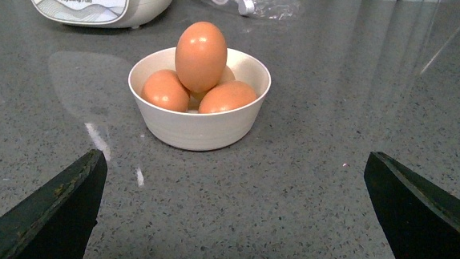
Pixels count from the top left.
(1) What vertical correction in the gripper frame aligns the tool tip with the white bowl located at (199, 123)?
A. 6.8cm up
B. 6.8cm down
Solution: B
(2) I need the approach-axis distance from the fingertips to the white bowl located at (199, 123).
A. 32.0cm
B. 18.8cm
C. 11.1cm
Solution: C
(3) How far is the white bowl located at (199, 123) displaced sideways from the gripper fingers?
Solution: 1.2cm left
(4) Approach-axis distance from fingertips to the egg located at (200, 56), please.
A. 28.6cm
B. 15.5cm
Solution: B
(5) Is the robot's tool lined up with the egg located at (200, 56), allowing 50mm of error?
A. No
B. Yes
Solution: B
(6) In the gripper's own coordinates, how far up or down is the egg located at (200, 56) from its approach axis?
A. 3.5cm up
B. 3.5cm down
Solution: B
